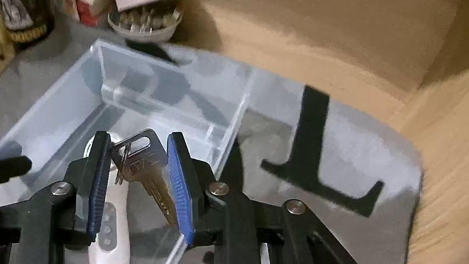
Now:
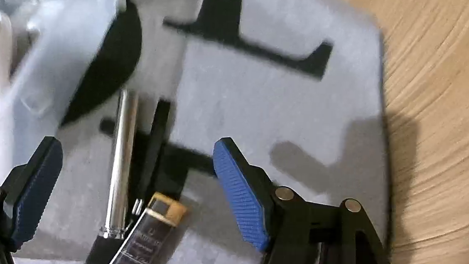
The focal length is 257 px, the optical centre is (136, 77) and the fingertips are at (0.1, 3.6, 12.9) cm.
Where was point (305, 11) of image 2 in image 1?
[370, 152]
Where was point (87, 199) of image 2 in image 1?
out of view
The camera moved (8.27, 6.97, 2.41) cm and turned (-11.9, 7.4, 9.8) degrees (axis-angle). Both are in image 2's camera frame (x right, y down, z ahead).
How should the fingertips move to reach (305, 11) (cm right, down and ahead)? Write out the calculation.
In image 1: (370, 152)
Lens distortion: too large to triangulate
Estimated depth ≈ 23.0 cm
Right of the camera ≈ 18.6 cm
Down from the camera ≈ -7.2 cm
Offset = (right, down, depth) - fingertips = (18.6, -7.2, 23.0) - (0.1, 3.6, 12.9) = (18.5, -10.8, 10.1) cm
Between the fingers? no
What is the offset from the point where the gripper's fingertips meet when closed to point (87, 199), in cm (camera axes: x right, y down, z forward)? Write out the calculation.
In image 1: out of view, so can't triangulate
Estimated depth ≈ 15.7 cm
Right of the camera ≈ -3.3 cm
Down from the camera ≈ 8.2 cm
Offset = (right, down, depth) - fingertips = (-3.3, 8.2, 15.7) - (0.1, 3.6, 12.9) = (-3.4, 4.6, 2.8) cm
Between the fingers? no
